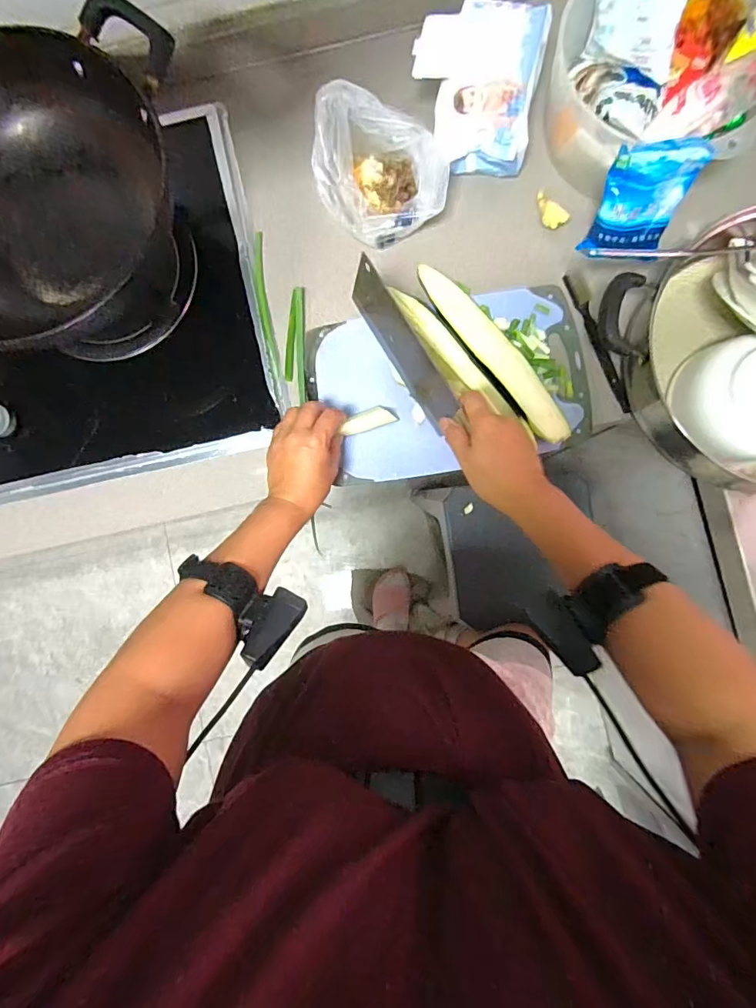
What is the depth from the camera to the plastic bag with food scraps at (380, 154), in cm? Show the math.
Edge pixels: (370, 92), (370, 248)
Actual span parallel to the image plane ≈ 18.9 cm
Apparent span = 248 − 92 = 156 px
Focal length ≈ 460 px
Distance from the camera = focal length × actual span / apparent span = 460 × 18.9 / 156 = 55.7 cm
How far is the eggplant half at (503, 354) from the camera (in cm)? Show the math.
Edge pixels: (425, 265), (565, 440)
Actual span parallel to the image plane ≈ 27.5 cm
Apparent span = √((565 − 425)² + (440 − 265)²) = 224 px
Distance from the camera = focal length × actual span / apparent span = 460 × 27.5 / 224 = 56.5 cm
